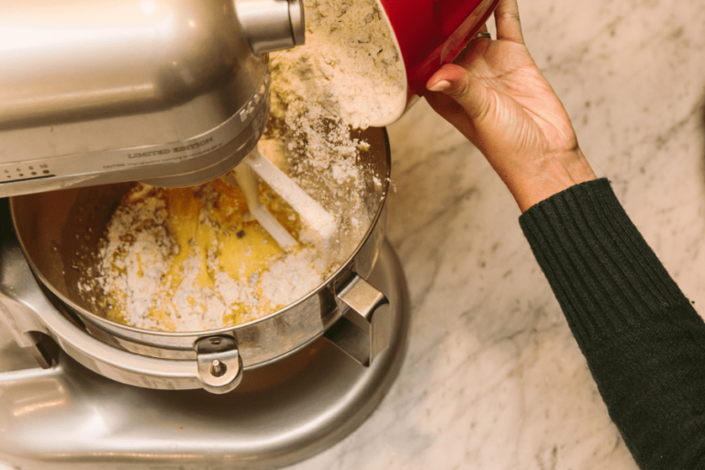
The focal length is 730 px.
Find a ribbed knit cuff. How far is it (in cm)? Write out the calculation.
Pixel: (597, 262)
Edges: (551, 196), (641, 323)
Size in the image = sqrt((641 - 551)^2 + (323 - 196)^2) = 156 px
Physical size: about 10.4 cm
Distance = focal length * physical size / size in the image = 730 * 10.4 / 156 = 48.7 cm
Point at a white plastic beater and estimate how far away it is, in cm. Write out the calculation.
Pixel: (285, 194)
Edges: (238, 165), (333, 245)
Size in the image = sqrt((333 - 238)^2 + (245 - 165)^2) = 124 px
Physical size: about 8.9 cm
Distance = focal length * physical size / size in the image = 730 * 8.9 / 124 = 52.4 cm
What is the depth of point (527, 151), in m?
0.52
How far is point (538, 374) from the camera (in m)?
0.60
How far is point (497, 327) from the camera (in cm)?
61.4
